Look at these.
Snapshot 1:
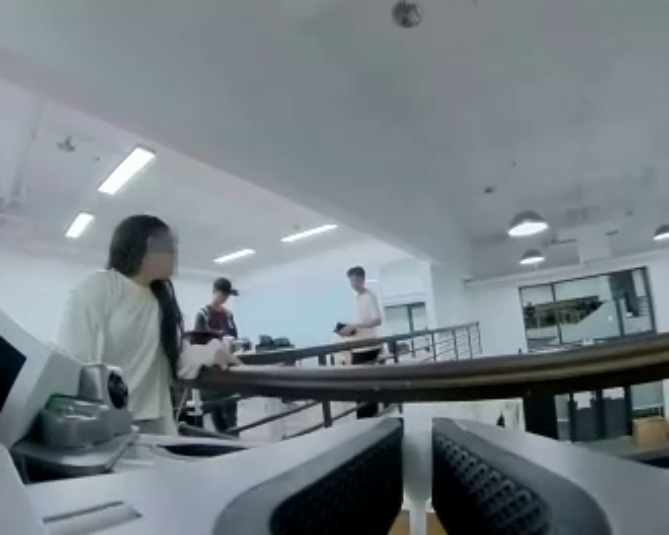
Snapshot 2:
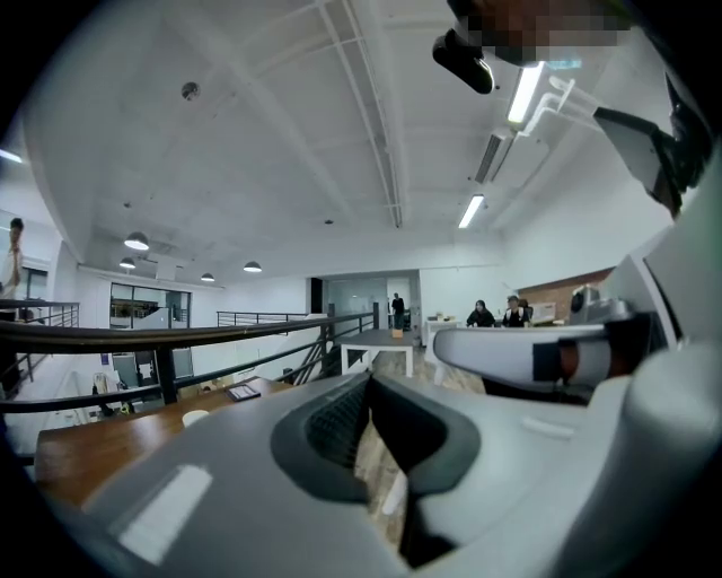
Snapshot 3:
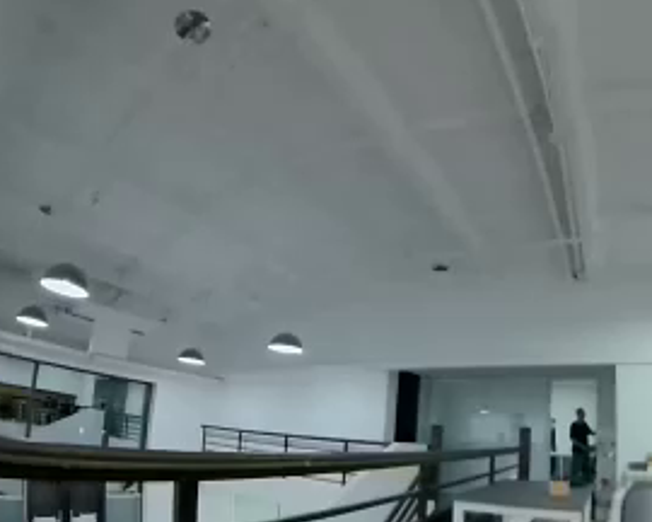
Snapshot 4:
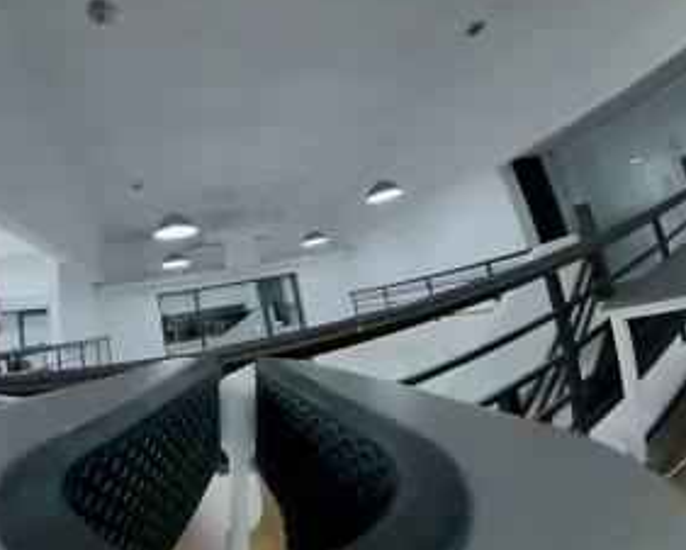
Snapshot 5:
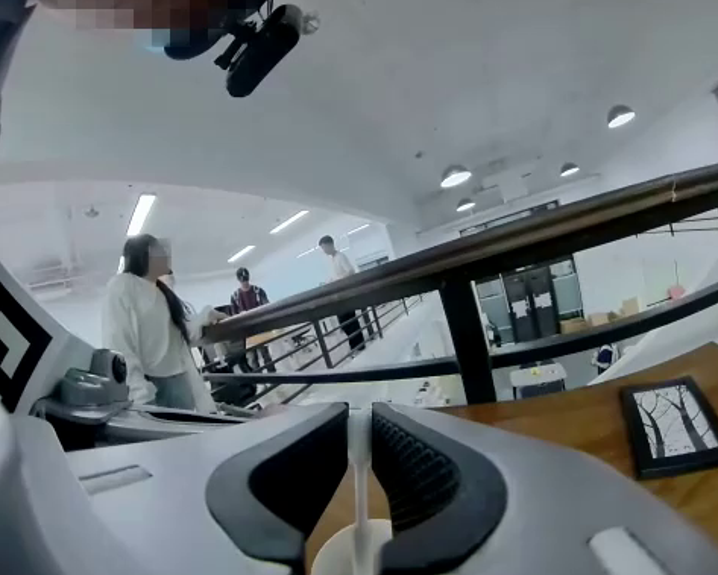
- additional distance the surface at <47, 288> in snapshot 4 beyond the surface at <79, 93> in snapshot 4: 1.54 m
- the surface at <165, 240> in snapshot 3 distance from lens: 5.43 m
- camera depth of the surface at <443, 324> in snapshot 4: 6.71 m
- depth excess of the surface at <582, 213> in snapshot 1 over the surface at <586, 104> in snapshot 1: 2.24 m
